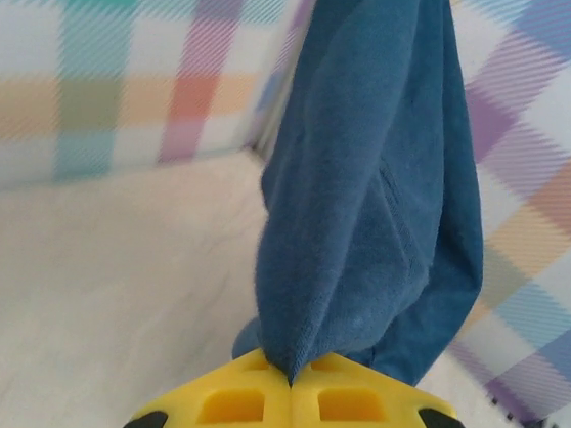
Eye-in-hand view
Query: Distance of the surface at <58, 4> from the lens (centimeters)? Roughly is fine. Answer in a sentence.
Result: Seen from the camera, the surface at <58, 4> lies at a depth of 43 cm.
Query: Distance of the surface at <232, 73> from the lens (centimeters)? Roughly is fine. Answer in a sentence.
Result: Seen from the camera, the surface at <232, 73> lies at a depth of 70 cm.
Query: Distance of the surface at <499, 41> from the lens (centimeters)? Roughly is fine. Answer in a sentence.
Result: Seen from the camera, the surface at <499, 41> lies at a depth of 56 cm.
